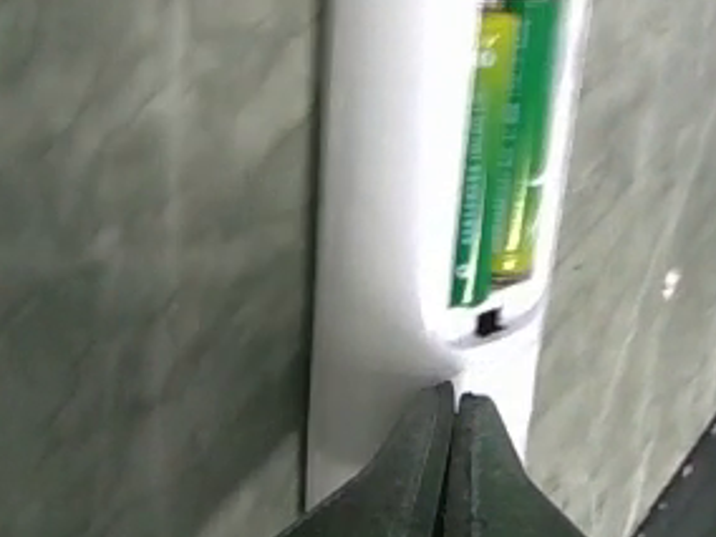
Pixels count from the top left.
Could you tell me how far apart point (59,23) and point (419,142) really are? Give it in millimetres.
47 mm
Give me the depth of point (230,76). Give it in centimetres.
13 cm
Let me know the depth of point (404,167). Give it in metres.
0.14 m
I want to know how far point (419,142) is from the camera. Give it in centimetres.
14 cm
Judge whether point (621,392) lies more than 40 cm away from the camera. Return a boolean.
false
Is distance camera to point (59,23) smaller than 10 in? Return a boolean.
true
